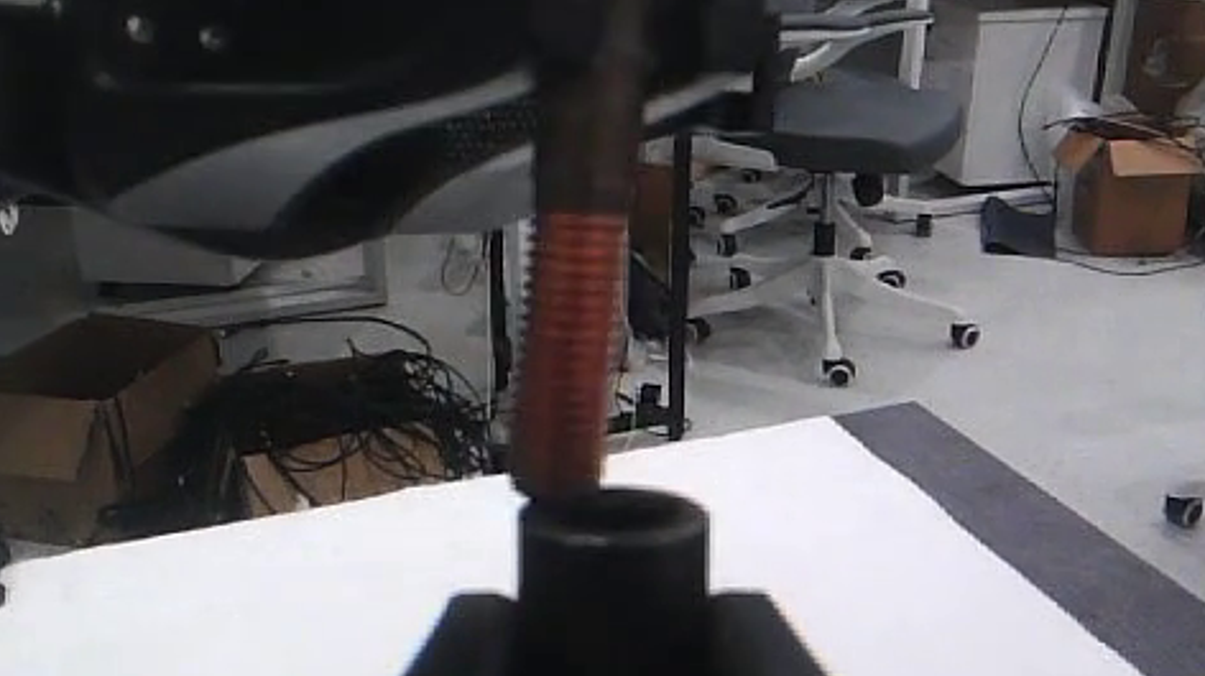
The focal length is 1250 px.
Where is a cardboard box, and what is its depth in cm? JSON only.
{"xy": [1127, 182], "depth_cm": 324.6}
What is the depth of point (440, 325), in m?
2.972
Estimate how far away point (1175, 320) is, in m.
2.967
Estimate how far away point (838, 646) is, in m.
0.631
